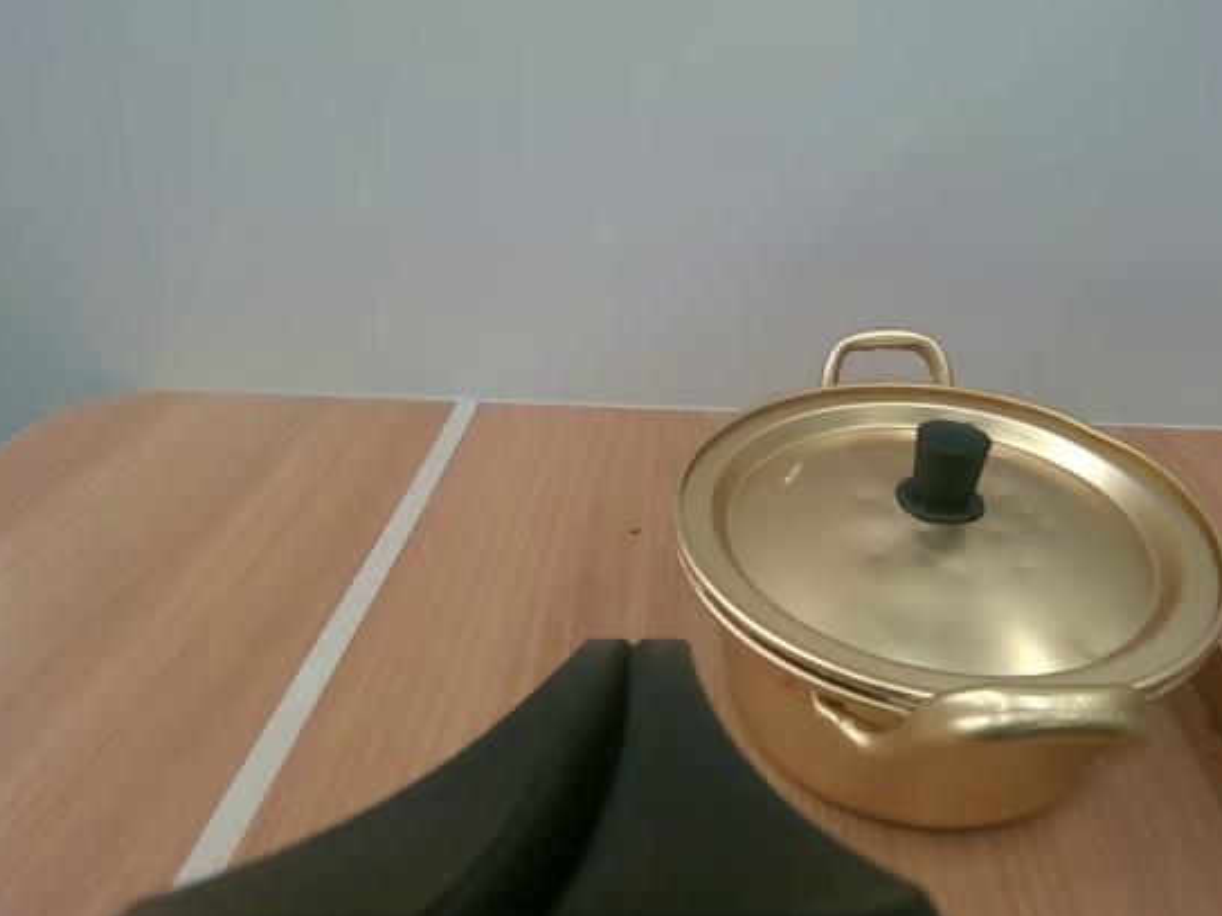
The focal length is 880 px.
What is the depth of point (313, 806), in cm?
26.0
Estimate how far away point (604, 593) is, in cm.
35.1
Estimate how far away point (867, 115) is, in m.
0.40
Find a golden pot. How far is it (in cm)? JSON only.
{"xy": [955, 584], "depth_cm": 24.6}
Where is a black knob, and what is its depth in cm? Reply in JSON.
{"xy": [950, 448], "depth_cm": 26.0}
